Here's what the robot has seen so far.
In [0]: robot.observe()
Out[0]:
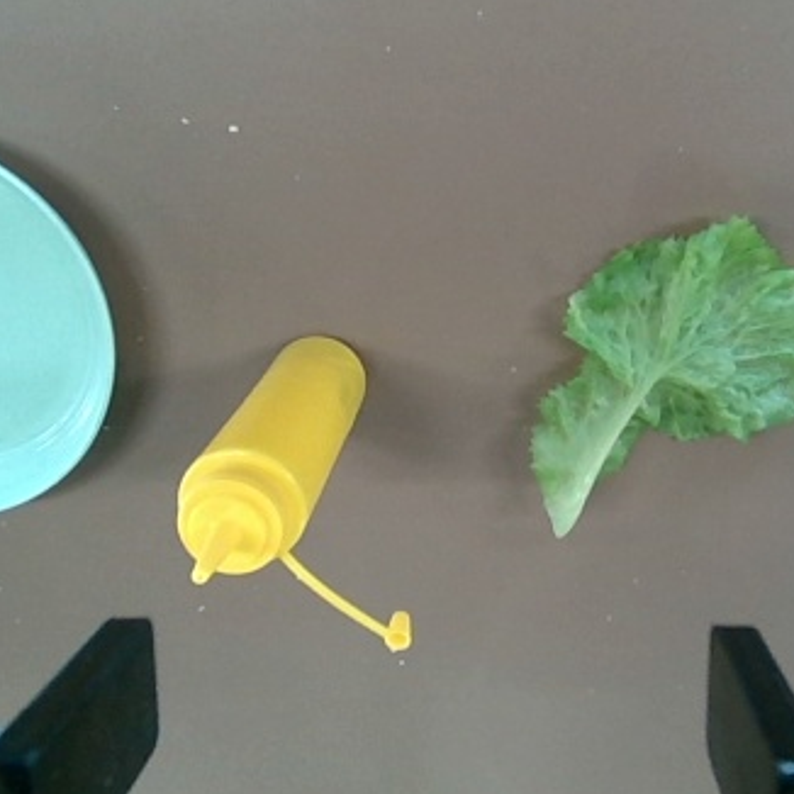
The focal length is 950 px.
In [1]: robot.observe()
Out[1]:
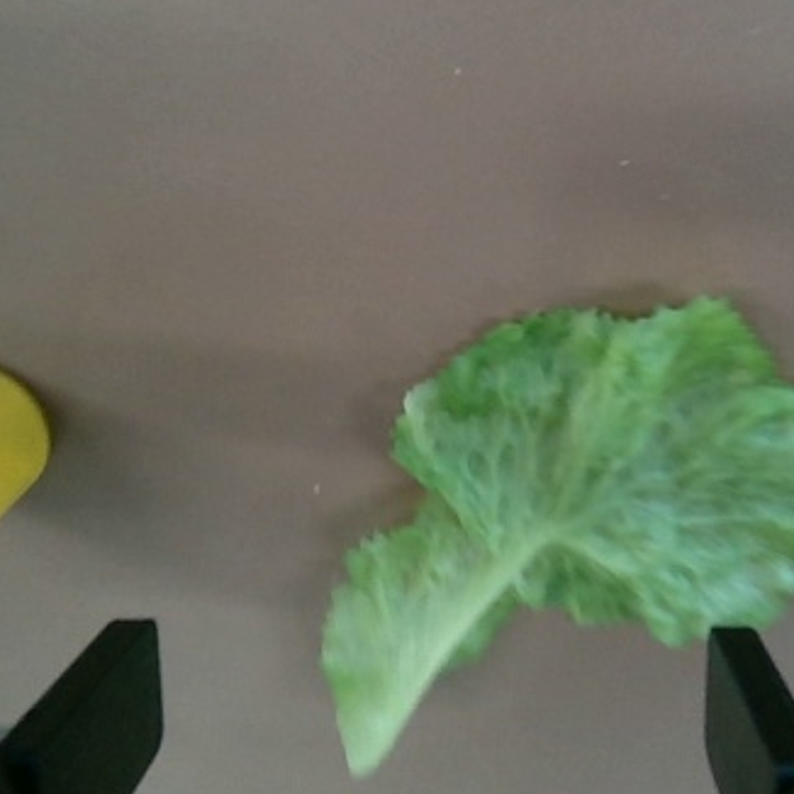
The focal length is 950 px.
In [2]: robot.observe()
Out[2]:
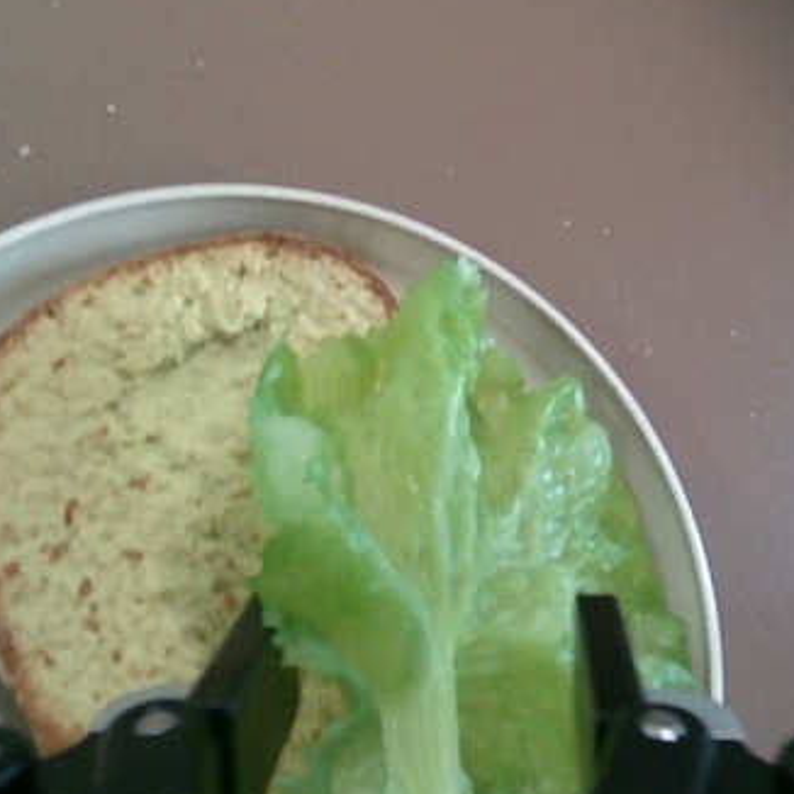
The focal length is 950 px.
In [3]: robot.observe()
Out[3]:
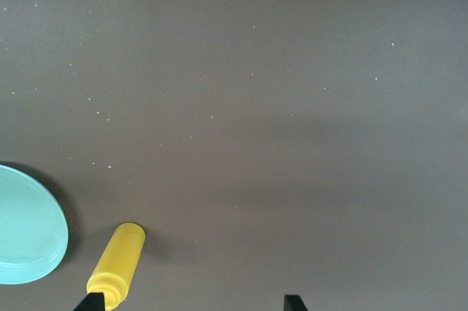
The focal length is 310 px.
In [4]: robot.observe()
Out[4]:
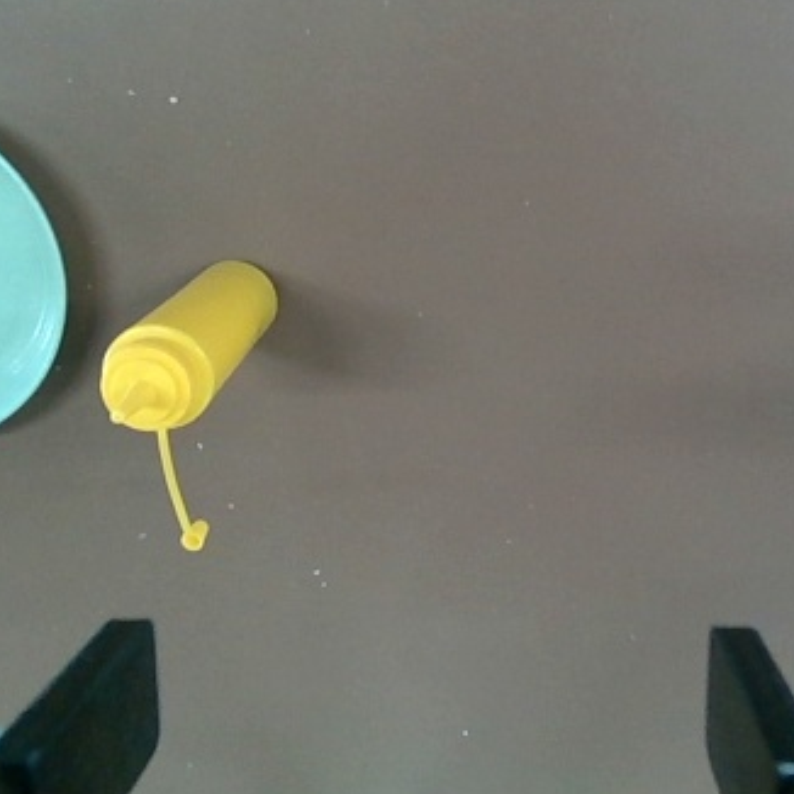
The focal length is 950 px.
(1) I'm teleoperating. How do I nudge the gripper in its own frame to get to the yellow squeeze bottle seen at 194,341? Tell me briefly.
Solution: It needs 12.1 cm to the left, 1.5 cm up and 24.8 cm forward.
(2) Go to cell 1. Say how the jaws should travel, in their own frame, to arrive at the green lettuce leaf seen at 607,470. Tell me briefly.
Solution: Shift 4.0 cm to the right, 0.3 cm up and 9.6 cm forward.
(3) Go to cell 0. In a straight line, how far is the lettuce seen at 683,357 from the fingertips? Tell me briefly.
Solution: The gap is 30.2 cm.
